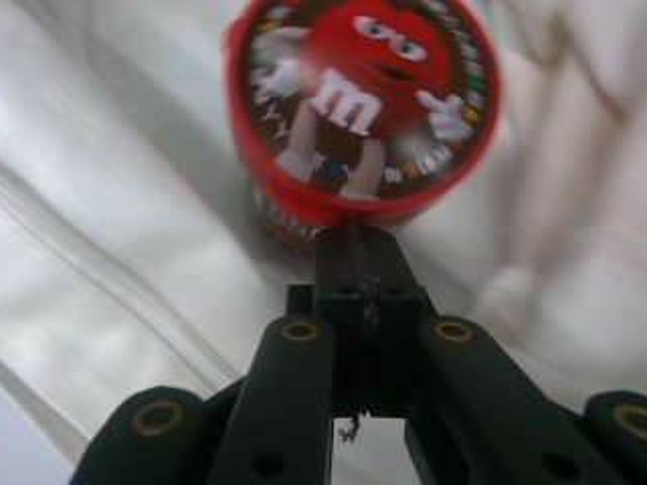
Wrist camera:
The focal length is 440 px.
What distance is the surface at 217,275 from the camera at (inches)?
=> 4.9 in
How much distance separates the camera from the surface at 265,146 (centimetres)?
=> 10.7 cm
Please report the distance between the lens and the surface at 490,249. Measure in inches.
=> 6.7 in
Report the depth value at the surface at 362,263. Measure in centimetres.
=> 8.5 cm
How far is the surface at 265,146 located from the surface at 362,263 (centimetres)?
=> 4.1 cm
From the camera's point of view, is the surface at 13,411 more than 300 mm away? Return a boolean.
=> false
